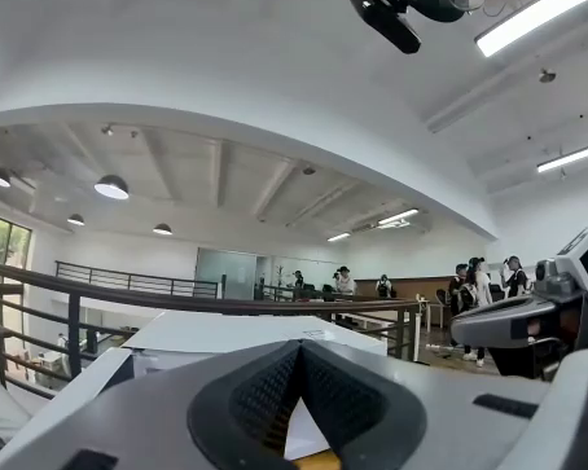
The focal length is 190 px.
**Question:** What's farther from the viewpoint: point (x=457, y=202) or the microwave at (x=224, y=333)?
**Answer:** point (x=457, y=202)

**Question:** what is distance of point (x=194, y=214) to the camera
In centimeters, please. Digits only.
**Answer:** 503.6

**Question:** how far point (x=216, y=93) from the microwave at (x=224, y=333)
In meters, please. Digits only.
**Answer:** 1.576

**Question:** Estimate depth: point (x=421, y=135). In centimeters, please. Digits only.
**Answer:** 230.7

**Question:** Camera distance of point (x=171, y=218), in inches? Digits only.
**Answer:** 187.8

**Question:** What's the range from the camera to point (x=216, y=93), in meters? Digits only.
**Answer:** 1.229

